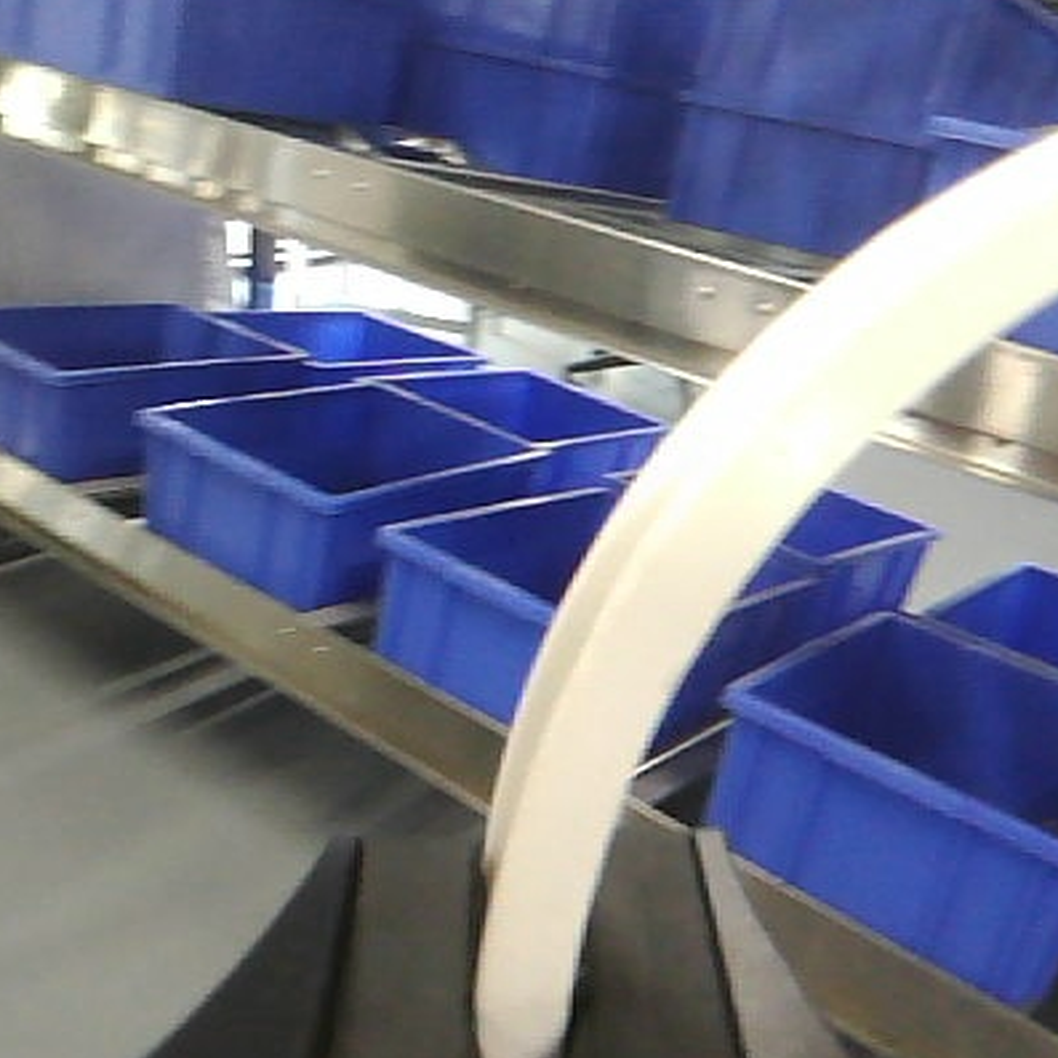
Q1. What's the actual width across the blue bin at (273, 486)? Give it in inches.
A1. Somewhere near 22.5 in.

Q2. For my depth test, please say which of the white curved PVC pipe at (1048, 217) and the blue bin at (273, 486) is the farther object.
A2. The more distant is the blue bin.

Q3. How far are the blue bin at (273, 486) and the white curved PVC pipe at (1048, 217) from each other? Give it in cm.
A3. About 158.8 cm apart.

